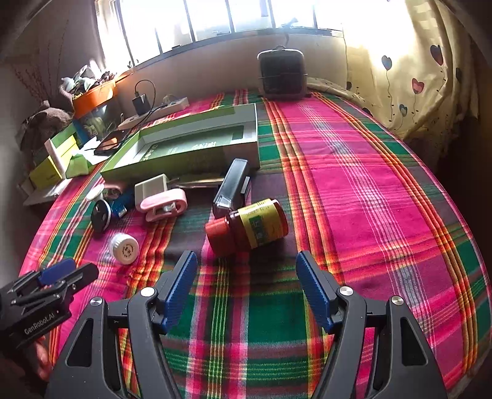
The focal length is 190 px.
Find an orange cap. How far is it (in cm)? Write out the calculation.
Location: (217, 230)
Opposite edges: (214, 220), (226, 255)
Size in pixels = sqrt((226 - 214)^2 + (255 - 220)^2) = 37 px
Actual size ≈ 2.7 cm
Depth = focal length * actual size / size in pixels = 190 * 2.7 / 37 = 13.9 cm
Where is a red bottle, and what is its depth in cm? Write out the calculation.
Location: (251, 226)
Opposite edges: (209, 242), (284, 215)
Size in pixels = sqrt((284 - 209)^2 + (242 - 215)^2) = 80 px
Actual size ≈ 5.6 cm
Depth = focal length * actual size / size in pixels = 190 * 5.6 / 80 = 13.3 cm
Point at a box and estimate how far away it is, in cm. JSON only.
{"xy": [205, 141], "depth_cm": 29.1}
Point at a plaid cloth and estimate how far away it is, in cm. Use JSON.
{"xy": [373, 216], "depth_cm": 14.5}
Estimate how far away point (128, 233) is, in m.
0.18
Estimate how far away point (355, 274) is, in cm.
11.4
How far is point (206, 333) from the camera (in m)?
0.10
